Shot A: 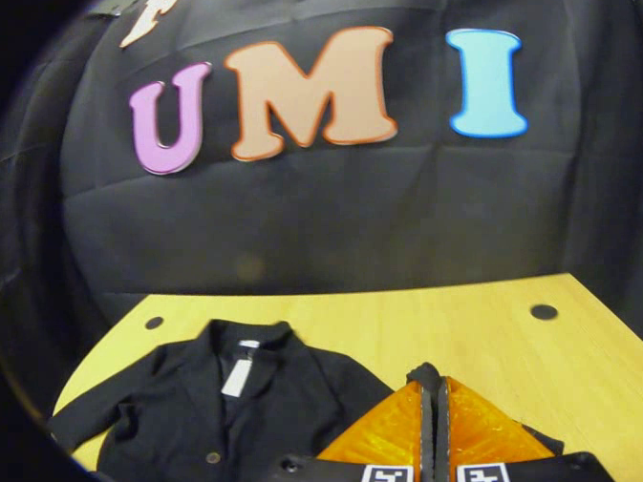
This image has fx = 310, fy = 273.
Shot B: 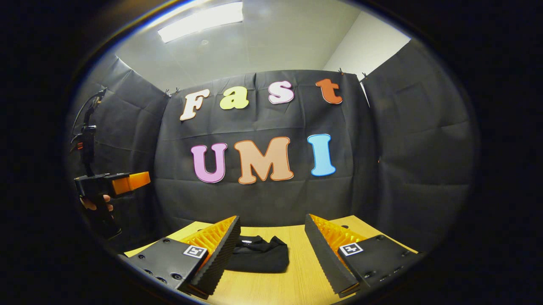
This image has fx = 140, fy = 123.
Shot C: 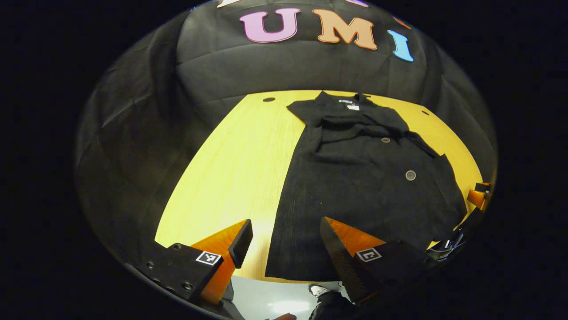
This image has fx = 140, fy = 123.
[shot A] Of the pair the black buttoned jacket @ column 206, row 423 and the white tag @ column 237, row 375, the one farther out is the white tag.
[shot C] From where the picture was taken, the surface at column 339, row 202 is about 17.5 centimetres away.
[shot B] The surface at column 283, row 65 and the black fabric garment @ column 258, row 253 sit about 261.3 centimetres from each other.
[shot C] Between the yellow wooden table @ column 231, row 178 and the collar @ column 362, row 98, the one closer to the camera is the yellow wooden table.
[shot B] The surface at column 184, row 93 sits 97.5 centimetres from the camera.
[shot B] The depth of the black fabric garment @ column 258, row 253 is 51.3 centimetres.
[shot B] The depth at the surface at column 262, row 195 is 88.5 centimetres.
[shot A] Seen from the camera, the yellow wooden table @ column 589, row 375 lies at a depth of 26.3 centimetres.
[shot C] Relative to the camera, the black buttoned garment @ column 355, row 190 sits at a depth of 18.4 centimetres.
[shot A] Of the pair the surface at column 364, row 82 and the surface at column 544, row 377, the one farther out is the surface at column 364, row 82.
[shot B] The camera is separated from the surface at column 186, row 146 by 92.6 centimetres.
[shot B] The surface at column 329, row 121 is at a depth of 84.7 centimetres.
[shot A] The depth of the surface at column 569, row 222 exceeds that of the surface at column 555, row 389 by 30.2 centimetres.
